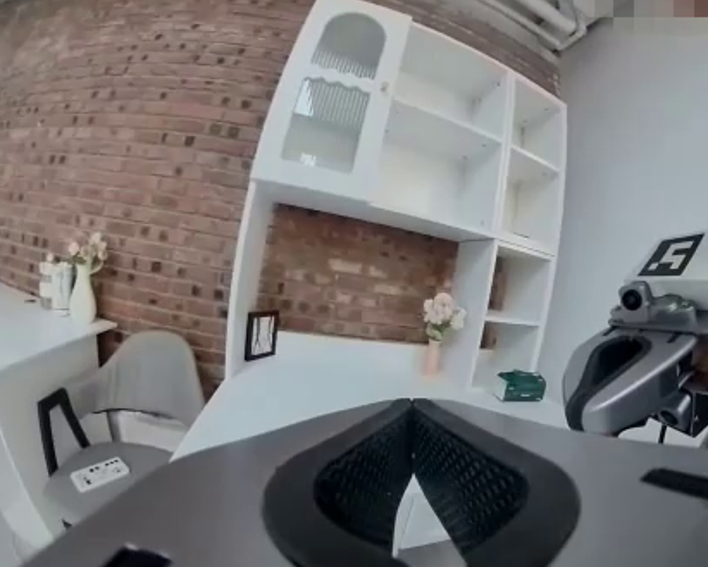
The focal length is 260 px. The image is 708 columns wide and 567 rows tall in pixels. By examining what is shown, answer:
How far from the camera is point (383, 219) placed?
2.738 ft

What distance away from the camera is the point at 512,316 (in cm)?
84.5

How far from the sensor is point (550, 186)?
30.14 inches

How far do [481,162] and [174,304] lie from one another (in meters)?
1.223

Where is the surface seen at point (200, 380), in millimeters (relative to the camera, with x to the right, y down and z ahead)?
(-602, 369, 950)

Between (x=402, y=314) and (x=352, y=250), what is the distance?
32.1 cm

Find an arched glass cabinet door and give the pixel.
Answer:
(336, 90)

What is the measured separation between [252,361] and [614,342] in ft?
2.878

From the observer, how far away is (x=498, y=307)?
3.352ft

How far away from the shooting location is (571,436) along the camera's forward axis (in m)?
0.050

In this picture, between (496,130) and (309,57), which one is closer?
(309,57)

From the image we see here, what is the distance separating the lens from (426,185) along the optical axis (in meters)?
0.900

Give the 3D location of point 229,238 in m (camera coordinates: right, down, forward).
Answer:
(-0.447, -0.155, 0.915)

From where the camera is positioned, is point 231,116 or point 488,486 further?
point 231,116

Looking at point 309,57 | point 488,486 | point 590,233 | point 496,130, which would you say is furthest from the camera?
point 590,233

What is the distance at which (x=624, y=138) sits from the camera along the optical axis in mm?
635

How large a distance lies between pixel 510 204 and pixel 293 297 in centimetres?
97.1

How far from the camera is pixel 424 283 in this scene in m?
1.018
